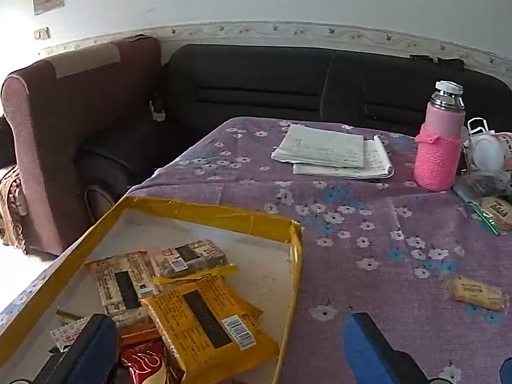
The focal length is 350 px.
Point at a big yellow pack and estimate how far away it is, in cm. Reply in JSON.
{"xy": [210, 326], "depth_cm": 25.9}
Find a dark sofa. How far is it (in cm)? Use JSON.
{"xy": [303, 88], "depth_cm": 149.9}
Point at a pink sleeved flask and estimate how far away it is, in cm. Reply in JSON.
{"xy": [440, 141], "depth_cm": 47.1}
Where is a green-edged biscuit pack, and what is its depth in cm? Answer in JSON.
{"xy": [499, 212], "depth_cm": 43.5}
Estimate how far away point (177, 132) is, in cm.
163.6
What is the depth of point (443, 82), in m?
0.44
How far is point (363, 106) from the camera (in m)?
1.42
